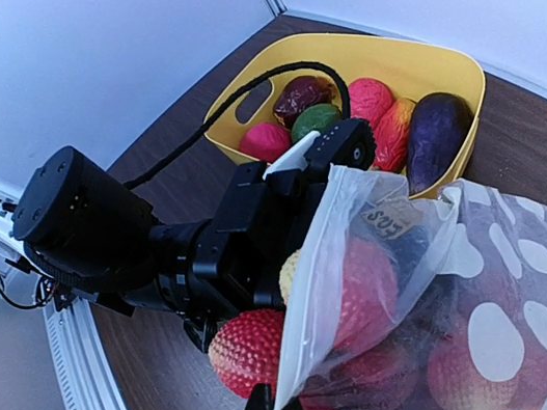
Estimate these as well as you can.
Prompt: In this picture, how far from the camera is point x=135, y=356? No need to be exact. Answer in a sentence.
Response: Point x=135, y=356 lies at roughly 438 mm from the camera.

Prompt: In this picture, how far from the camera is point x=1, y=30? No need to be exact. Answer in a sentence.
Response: Point x=1, y=30 lies at roughly 492 mm from the camera.

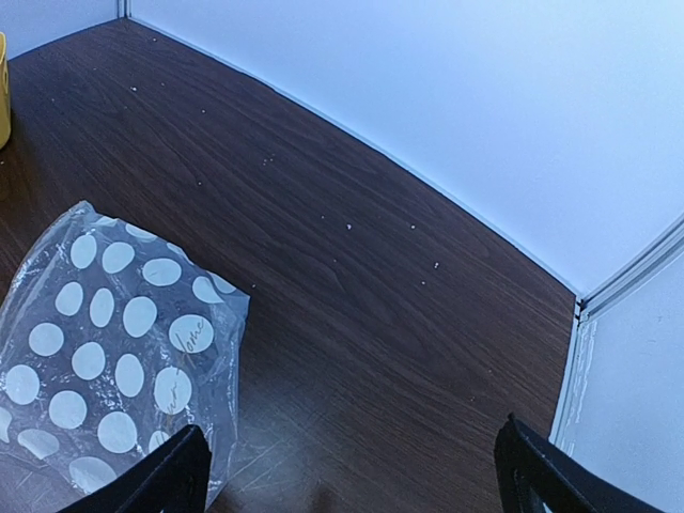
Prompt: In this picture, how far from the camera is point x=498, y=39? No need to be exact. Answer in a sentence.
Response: Point x=498, y=39 lies at roughly 369 mm from the camera.

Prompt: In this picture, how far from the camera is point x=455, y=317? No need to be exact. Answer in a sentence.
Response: Point x=455, y=317 lies at roughly 382 mm from the camera.

